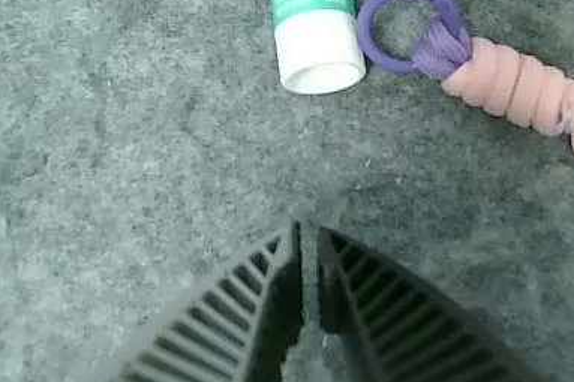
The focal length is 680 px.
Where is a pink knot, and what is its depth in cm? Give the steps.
Position in the image: (537, 93)
Opposite edges: (523, 126), (552, 66)
Apparent span = √((552 − 523)² + (126 − 66)²) = 67 px
Real span ≈ 1.5 cm
Depth = focal length × real span ÷ apparent span = 680 × 1.5 ÷ 67 = 15.2 cm
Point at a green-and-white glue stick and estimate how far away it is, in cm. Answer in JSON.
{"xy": [298, 0], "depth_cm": 15.4}
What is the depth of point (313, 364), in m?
0.149
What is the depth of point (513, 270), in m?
0.154
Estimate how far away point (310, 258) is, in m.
0.156
